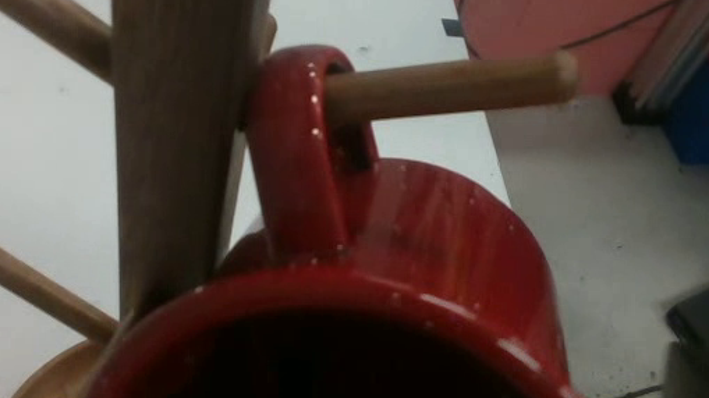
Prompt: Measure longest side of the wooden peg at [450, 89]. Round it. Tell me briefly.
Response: Around 4 cm, longest side.

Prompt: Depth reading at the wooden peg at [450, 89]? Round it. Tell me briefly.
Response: 15 cm.

